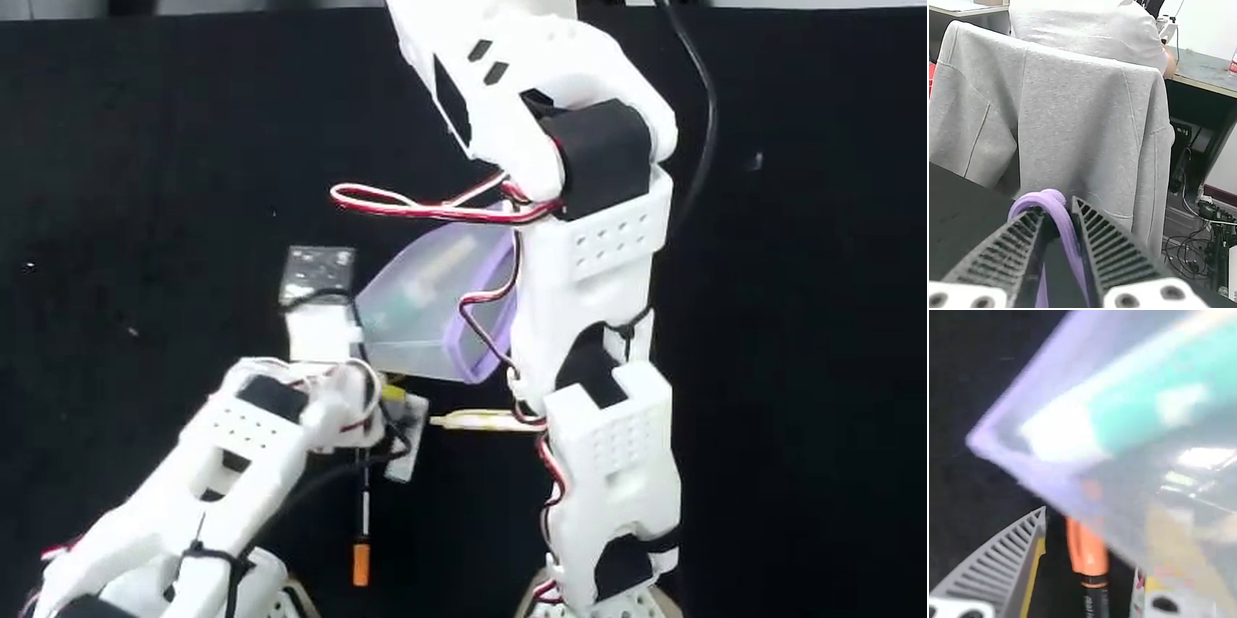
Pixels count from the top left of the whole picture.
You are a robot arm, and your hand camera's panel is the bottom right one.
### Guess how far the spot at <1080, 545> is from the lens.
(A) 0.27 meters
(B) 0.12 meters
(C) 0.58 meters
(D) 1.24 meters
(B) 0.12 meters

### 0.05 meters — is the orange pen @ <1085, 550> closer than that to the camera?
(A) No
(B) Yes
(A) No

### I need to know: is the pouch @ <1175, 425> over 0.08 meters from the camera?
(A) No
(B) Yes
(B) Yes

